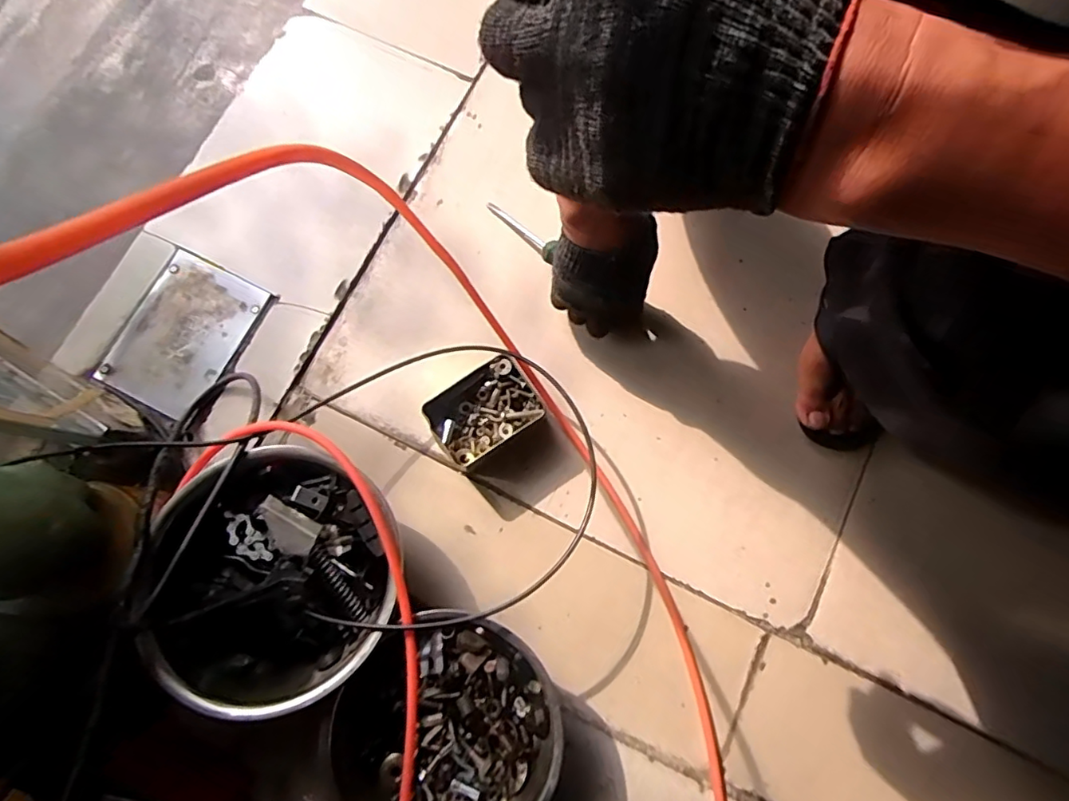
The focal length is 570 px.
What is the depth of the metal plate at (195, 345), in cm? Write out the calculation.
Edge pixels: (227, 271), (140, 402)
True span: about 17.8 cm
Apparent span = sqrt((227 - 140)^2 + (402 - 271)^2) = 157 px
Depth = focal length * true span / apparent span = 570 * 17.8 / 157 = 64.6 cm
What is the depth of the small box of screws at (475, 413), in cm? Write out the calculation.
Edge pixels: (437, 443), (529, 382)
True span: about 11.8 cm
Apparent span = sqrt((529 - 437)^2 + (443 - 382)^2) = 110 px
Depth = focal length * true span / apparent span = 570 * 11.8 / 110 = 61.1 cm
